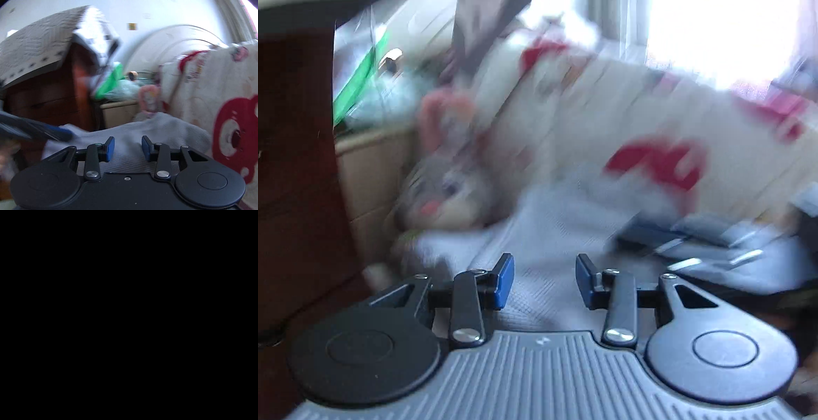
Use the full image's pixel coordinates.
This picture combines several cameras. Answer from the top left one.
quick q: the surface at (50,32) under 5 inches from the cam?
Answer: no
Depth ordering question: the red-patterned quilt near (210,97) in front of the surface at (194,36) relative to the camera?
Answer: yes
Looking at this photo, what's the depth of the surface at (211,37)?
Answer: 40.9 inches
